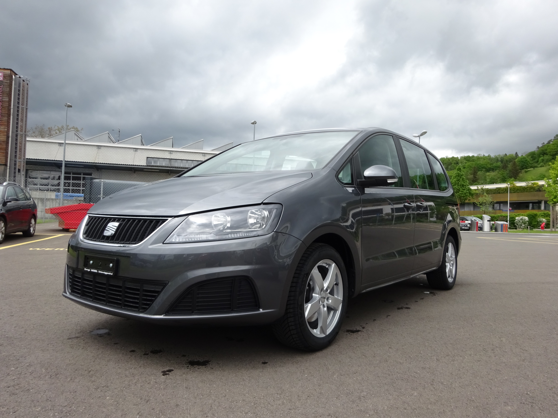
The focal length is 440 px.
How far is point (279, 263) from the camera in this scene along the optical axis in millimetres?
2580

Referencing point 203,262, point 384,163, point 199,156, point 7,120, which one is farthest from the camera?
point 199,156

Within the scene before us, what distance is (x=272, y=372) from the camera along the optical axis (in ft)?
8.40

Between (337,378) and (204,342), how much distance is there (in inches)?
40.0

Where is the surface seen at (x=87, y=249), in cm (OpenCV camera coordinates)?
(-122, 26, 281)

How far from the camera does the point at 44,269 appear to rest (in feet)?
20.9

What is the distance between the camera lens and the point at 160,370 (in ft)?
8.34

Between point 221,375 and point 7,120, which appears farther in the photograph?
point 7,120

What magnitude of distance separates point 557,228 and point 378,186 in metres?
57.1

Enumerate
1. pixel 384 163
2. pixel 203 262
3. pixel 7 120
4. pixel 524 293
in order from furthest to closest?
pixel 7 120 → pixel 524 293 → pixel 384 163 → pixel 203 262

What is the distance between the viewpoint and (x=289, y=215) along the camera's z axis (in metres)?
2.68

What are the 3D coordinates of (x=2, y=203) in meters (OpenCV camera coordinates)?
(-6.53, -0.13, 10.41)

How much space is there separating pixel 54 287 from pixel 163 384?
3.33 m

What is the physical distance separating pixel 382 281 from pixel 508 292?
2.47m

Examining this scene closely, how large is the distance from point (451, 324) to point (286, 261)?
1933 millimetres

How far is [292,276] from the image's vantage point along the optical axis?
8.73 ft

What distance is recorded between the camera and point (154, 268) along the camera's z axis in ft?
8.16

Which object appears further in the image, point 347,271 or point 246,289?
point 347,271

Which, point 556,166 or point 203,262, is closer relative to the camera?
point 203,262

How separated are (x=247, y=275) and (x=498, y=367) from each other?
65.5 inches

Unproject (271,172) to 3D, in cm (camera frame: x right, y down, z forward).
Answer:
(-5, -28, 333)

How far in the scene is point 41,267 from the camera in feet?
21.5

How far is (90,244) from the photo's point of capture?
282 cm
